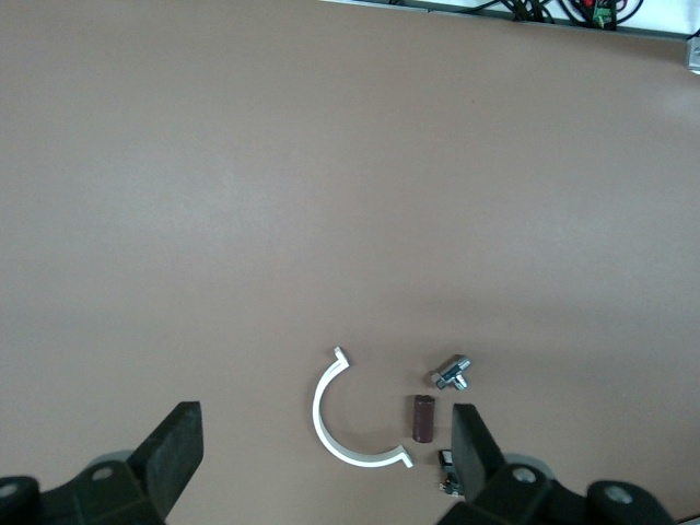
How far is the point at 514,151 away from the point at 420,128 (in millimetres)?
139

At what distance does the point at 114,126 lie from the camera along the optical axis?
58.8cm

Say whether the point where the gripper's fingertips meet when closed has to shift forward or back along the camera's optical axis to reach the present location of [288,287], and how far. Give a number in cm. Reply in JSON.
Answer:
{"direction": "forward", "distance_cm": 44.1}

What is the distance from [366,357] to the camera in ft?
2.01

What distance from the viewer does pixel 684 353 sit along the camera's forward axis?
0.62 metres

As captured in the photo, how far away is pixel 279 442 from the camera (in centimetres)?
61.7

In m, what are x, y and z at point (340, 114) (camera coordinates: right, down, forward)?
(-0.018, -0.215, 0.594)

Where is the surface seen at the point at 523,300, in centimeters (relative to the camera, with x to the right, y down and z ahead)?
(24.7, 4.8, 61.5)

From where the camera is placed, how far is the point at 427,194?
1.980ft

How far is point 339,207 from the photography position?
60.1cm

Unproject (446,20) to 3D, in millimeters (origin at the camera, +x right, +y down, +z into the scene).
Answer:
(131, -346, 589)

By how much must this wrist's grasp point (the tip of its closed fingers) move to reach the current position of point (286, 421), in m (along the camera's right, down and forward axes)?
(-0.088, 0.163, 0.451)

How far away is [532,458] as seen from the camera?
0.63 meters

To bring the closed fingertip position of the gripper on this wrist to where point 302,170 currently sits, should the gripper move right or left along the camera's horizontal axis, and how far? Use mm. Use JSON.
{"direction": "left", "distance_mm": 61}

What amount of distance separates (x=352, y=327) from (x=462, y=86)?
37.5 centimetres

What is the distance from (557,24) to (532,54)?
5.3cm

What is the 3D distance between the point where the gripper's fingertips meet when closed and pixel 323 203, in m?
0.46

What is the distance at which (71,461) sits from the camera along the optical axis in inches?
24.04

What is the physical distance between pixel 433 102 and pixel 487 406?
1.463 feet

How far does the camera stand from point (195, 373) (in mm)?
609

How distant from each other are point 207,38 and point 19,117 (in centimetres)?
28.3

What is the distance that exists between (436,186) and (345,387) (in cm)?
31.8
